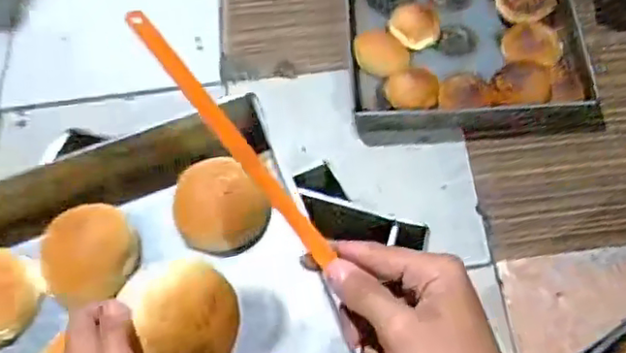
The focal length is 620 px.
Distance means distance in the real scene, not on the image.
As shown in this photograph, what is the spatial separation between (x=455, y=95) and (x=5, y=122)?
80.9cm

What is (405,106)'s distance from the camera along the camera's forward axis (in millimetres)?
1042

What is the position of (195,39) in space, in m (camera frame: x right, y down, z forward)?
(-0.215, -0.256, 1.184)

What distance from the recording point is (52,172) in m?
0.717

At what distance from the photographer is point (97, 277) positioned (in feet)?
2.117

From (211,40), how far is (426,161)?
48.3 centimetres

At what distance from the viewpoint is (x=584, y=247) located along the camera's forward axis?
919mm

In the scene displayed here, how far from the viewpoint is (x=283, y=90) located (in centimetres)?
107.1

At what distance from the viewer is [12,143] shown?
1.149m

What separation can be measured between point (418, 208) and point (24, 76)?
79.4cm

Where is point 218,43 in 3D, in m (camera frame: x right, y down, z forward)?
(-0.173, -0.250, 1.189)

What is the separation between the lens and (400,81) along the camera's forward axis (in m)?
1.064

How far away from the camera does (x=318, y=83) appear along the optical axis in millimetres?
1060

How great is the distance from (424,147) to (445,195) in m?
0.085

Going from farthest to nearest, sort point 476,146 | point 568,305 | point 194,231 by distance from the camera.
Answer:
point 476,146 → point 568,305 → point 194,231

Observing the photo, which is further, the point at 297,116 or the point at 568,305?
the point at 297,116

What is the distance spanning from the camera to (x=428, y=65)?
1.124 metres

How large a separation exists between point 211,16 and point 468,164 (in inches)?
23.24

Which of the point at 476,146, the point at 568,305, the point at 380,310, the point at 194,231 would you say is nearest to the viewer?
the point at 380,310

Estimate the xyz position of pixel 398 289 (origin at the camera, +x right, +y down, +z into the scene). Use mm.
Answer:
(50, 65, 352)

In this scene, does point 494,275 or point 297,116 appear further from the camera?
point 297,116

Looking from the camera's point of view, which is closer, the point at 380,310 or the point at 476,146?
the point at 380,310

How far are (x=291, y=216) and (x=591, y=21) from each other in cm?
102.4
